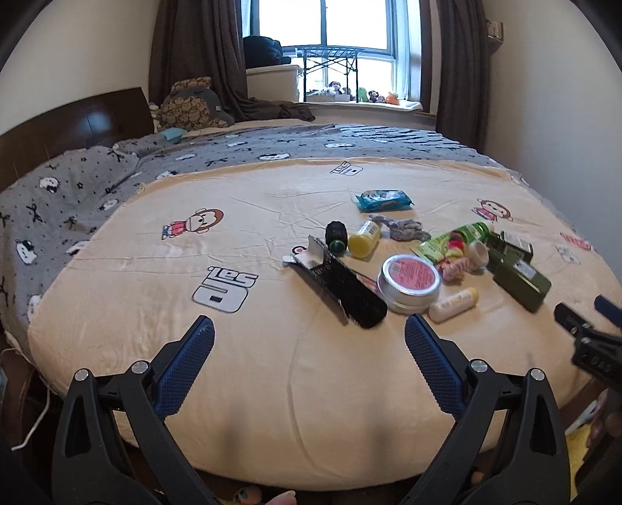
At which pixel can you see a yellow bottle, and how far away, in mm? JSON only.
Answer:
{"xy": [363, 238], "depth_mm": 277}

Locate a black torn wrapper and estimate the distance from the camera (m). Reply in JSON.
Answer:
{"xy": [342, 284], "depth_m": 0.233}

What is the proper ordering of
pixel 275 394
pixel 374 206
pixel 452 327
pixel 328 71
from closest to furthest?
pixel 275 394, pixel 452 327, pixel 374 206, pixel 328 71

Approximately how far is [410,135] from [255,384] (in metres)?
1.232

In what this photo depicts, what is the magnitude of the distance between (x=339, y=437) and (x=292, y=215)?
0.324m

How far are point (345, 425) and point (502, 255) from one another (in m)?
0.279

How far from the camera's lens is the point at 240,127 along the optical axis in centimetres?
131.4

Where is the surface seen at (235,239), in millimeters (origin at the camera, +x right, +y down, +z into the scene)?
(-112, -16, 339)

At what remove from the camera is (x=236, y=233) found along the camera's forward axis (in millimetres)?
352

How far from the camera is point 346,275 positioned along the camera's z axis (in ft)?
0.772

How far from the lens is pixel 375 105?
1.482 m

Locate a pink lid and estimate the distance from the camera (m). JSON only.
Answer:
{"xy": [410, 278], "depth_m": 0.225}

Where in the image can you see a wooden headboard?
(70, 128)

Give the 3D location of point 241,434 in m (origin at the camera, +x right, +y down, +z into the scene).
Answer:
(-0.055, 0.145, 0.142)

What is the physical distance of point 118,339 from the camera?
19.4cm

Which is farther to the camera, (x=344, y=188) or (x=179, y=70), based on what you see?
(x=179, y=70)

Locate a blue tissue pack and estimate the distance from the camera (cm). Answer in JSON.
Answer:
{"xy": [383, 199], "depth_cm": 38.0}

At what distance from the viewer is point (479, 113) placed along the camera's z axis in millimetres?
1265

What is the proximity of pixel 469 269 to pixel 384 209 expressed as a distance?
0.581ft

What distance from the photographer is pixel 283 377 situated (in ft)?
0.574

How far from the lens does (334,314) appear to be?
22.5 centimetres

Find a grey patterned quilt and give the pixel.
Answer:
[97, 187]

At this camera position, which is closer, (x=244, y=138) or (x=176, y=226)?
(x=176, y=226)
